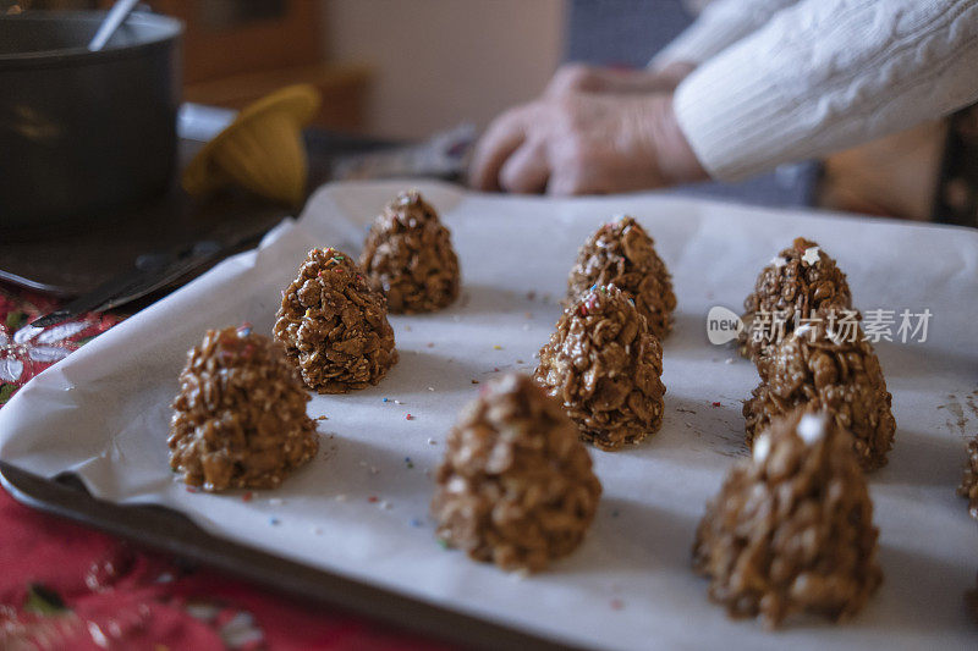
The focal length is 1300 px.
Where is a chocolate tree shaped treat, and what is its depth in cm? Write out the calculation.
Pixel: (791, 527)
Edge pixels: (767, 624), (823, 412)
Apparent span = √((823 − 767)² + (624 − 412)²) = 219 px
Actual span ≈ 6.3 cm
Depth = focal length × actual span / apparent span = 1300 × 6.3 / 219 = 37.4 cm
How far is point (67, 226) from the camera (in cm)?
54.7
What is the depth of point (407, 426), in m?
0.457
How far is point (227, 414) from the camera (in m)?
0.418
